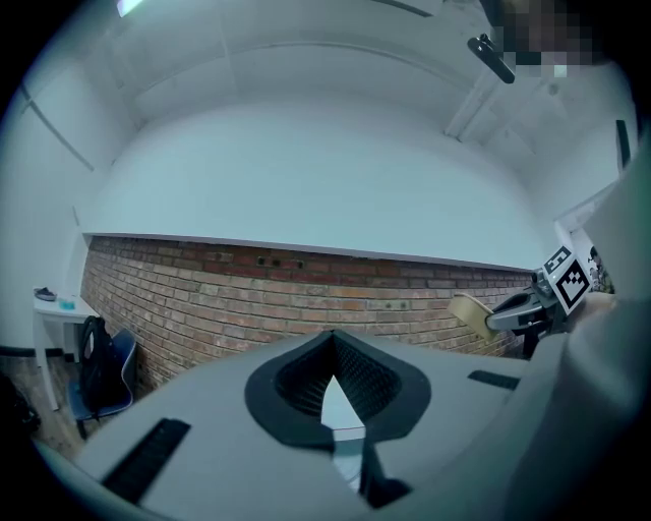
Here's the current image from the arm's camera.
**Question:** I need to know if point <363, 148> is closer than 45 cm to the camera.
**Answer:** nope

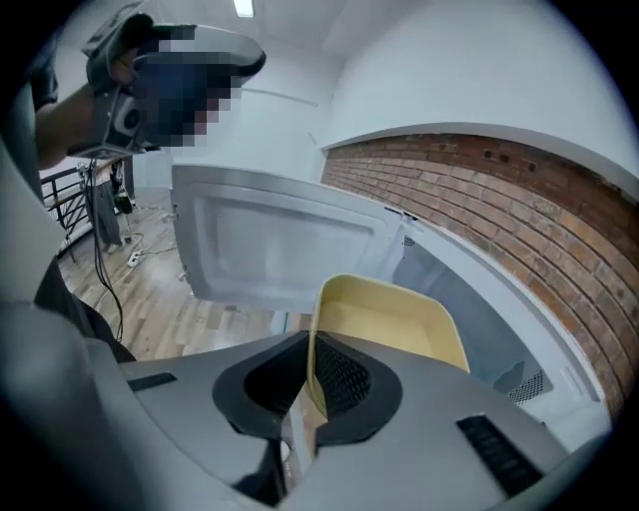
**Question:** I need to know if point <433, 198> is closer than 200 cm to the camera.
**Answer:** yep

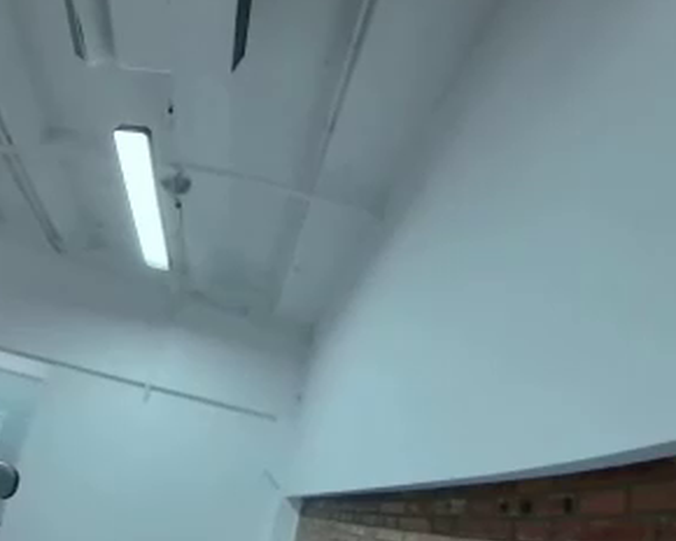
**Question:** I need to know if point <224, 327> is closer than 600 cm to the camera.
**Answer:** yep

